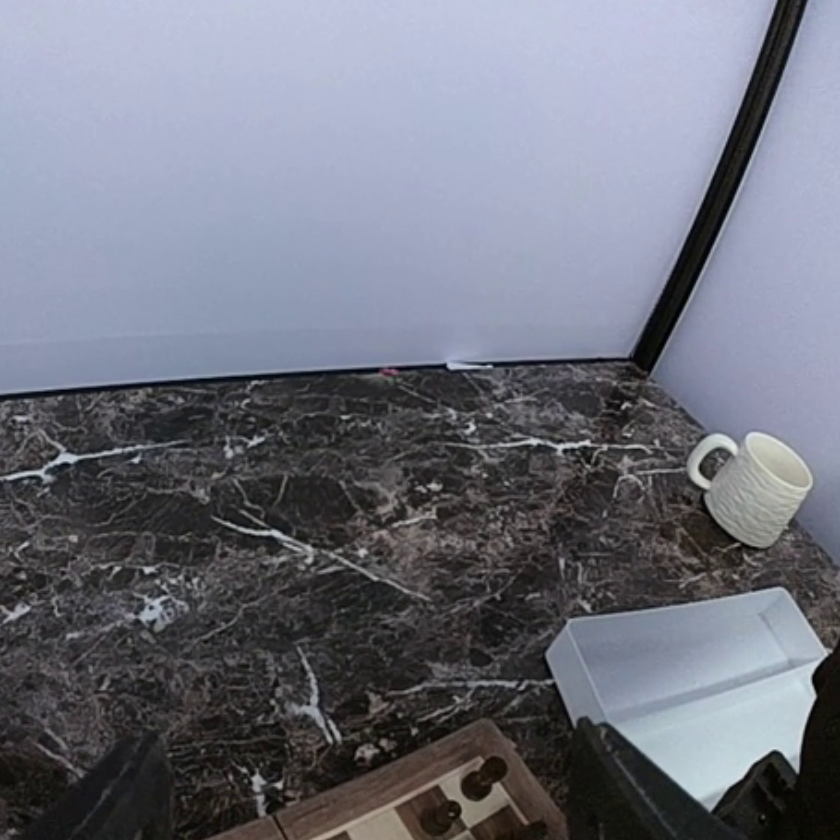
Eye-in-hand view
Seen from the gripper's frame, the fingertips reach the board seen at (360,826) by moving 0.0 centimeters to the left, 21.1 centimeters down and 11.2 centimeters forward.
Seen from the gripper's frame, the fingertips reach the dark pawn seen at (475,787) by moving 6.1 centimeters to the right, 21.0 centimeters down and 13.5 centimeters forward.
